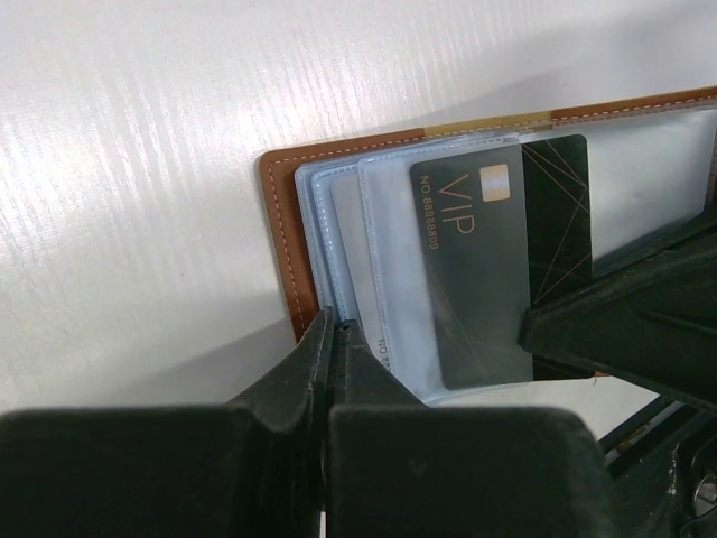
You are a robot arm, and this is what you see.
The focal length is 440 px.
Input: If the camera photo were rotated 360 degrees, which side of the wallet would the black card seen at (504, 212) appear on: right or left?
A) right
B) left
Output: B
Input: A curtain drawn sideways across the camera's view hides the black card seen at (504, 212) sooner than the wallet. Was it drawn from the left or right?
A) left
B) right
Output: A
